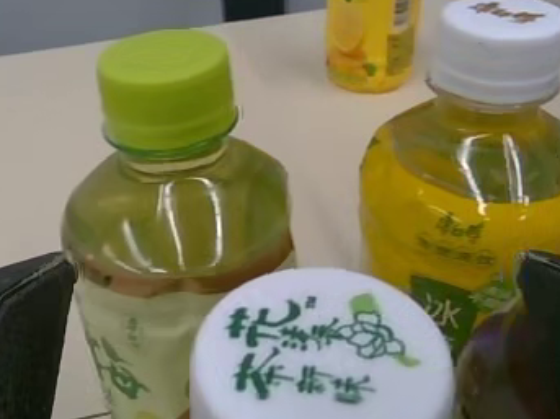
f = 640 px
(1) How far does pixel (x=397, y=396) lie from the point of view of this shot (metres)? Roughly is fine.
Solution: 0.06 m.
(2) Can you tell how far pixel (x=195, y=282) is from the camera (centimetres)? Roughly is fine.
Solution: 15 cm.
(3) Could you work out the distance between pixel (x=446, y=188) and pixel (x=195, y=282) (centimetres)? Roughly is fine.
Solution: 6 cm.
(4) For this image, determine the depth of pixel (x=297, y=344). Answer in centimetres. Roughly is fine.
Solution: 7 cm.
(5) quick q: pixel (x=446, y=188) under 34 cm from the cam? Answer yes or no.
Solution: Yes.
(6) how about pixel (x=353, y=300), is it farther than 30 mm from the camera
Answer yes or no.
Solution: Yes.
